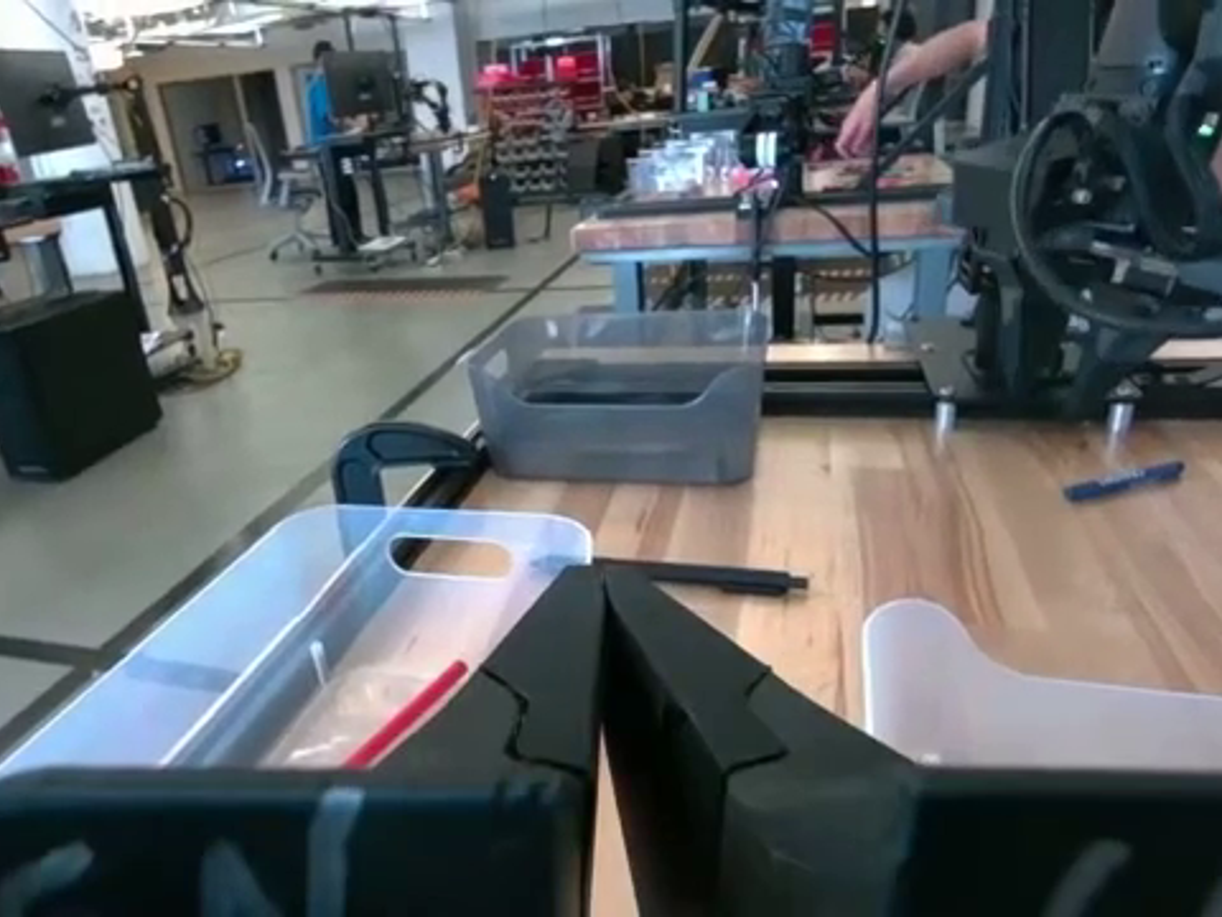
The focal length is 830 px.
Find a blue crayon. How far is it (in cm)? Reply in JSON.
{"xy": [1167, 472], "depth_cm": 48.1}
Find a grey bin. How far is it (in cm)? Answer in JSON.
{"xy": [673, 368], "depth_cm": 66.8}
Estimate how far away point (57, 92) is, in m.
3.535
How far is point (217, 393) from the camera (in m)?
3.833
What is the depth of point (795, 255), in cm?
155.2
